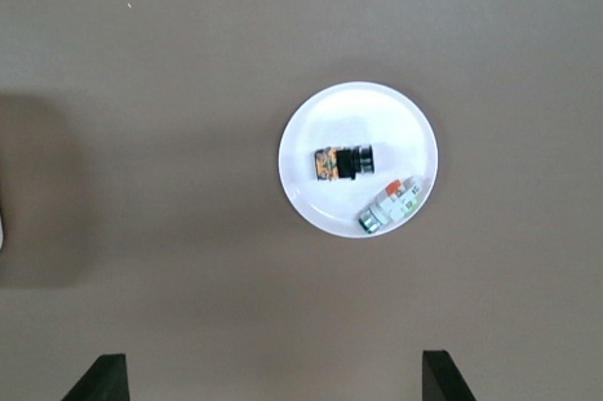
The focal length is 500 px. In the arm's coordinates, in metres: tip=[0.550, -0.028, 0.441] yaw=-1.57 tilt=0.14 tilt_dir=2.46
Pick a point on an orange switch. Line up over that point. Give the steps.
Orange switch: pixel (345, 163)
Spot straight below the gripper: (326, 149)
Error right in the image ≈ 0.022 m
Error up in the image ≈ -0.015 m
Image right, in the arm's axes = (cos(yaw), sin(yaw)) = (cos(-1.57), sin(-1.57)) = (0.001, -1.000)
Image up, in the arm's axes = (-sin(yaw), cos(yaw)) = (1.000, 0.001)
Move = error right × image right + error up × image up = 0.022 × (0.001, -1.000) + (-0.015) × (1.000, 0.001) = (-0.015, -0.022) m
Target = tip + move = (0.550, -0.028) + (-0.015, -0.022) = (0.535, -0.050) m
Length of the move = √((-0.015)² + (-0.022)²) = 0.027 m
Lined up to begin with (within 0.02 m)? 0.027 ≥ 0.02, so no
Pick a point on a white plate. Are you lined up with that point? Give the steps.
White plate: pixel (345, 115)
Spot straight below the gripper: (326, 149)
Error right in the image ≈ 0.022 m
Error up in the image ≈ 0.038 m
Image right, in the arm's axes = (cos(yaw), sin(yaw)) = (cos(-1.57), sin(-1.57)) = (0.001, -1.000)
Image up, in the arm's axes = (-sin(yaw), cos(yaw)) = (1.000, 0.001)
Move = error right × image right + error up × image up = 0.022 × (0.001, -1.000) + 0.038 × (1.000, 0.001) = (0.038, -0.022) m
Target = tip + move = (0.550, -0.028) + (0.038, -0.022) = (0.588, -0.050) m
Length of the move = √(0.038² + (-0.022)²) = 0.044 m
Lined up (within 0.02 m)? 0.044 ≥ 0.02, so no
